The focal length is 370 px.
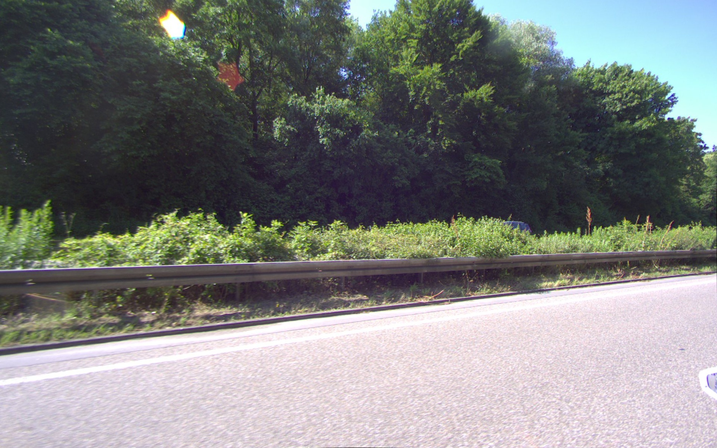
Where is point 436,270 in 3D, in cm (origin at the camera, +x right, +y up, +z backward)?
(181, -102, -885)

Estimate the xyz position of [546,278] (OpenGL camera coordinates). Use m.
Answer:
(4.84, -1.30, -9.58)

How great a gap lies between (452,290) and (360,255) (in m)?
2.17

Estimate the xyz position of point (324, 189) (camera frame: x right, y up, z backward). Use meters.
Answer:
(-2.47, 2.43, -24.90)

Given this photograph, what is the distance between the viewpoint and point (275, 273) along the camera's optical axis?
20.7 feet

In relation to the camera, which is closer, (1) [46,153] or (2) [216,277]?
(2) [216,277]

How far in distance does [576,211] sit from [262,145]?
3347cm

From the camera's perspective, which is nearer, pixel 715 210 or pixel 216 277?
pixel 216 277

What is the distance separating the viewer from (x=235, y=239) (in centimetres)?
650

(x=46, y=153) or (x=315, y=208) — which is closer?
(x=46, y=153)

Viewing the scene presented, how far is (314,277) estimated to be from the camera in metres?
7.55

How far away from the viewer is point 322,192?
25.1m

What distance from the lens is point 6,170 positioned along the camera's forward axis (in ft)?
58.7

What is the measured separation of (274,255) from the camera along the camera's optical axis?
679 centimetres

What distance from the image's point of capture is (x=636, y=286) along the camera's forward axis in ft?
31.3

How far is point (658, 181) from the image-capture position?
2028 inches

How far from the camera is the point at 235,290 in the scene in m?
6.28

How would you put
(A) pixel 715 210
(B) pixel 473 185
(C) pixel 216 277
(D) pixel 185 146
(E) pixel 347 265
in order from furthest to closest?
(A) pixel 715 210, (B) pixel 473 185, (D) pixel 185 146, (E) pixel 347 265, (C) pixel 216 277

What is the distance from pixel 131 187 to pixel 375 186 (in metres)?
15.9

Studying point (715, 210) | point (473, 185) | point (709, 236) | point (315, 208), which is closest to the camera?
point (709, 236)

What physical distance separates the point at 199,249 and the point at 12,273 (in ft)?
7.67

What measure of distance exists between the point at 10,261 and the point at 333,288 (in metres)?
4.98

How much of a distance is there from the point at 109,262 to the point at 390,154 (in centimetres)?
2176
